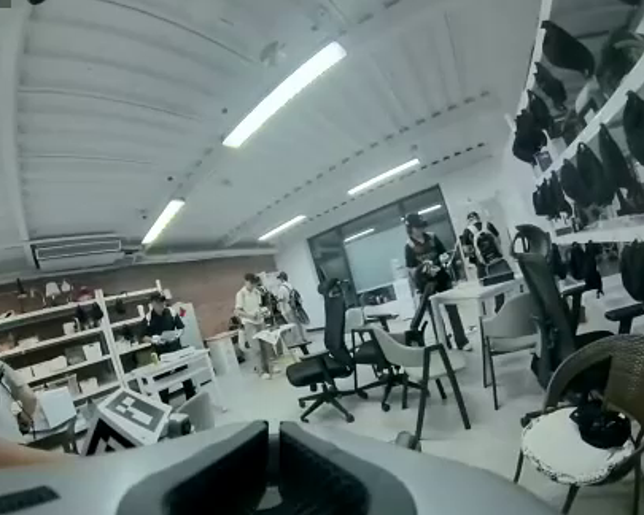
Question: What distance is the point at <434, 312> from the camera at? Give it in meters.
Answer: It's roughly 2.182 meters from the lens.

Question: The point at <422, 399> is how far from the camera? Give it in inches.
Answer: About 50.8 inches.

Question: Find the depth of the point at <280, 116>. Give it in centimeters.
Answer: Estimated at 242.4 centimeters.

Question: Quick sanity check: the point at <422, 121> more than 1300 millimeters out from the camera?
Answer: Yes

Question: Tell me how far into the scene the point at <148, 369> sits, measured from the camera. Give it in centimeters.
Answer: That's 188.7 centimeters.

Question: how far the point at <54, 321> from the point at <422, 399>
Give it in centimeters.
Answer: The distance is about 451.7 centimeters.

